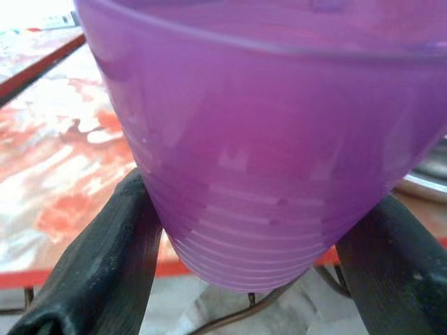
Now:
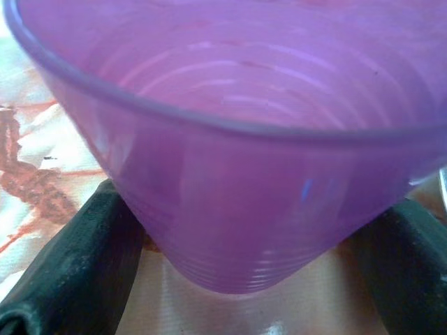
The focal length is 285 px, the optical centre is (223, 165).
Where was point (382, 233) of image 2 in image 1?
on the gripper
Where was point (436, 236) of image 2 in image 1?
on the gripper
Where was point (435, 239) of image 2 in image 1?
on the gripper
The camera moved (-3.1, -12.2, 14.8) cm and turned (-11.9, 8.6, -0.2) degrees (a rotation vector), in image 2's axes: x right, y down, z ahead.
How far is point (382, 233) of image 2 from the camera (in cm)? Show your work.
Same point in image 1: it moves with the camera, so can't triangulate
Depth ≈ 7.0 cm
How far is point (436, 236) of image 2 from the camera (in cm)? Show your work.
Same point in image 1: it moves with the camera, so can't triangulate
Depth ≈ 6.3 cm
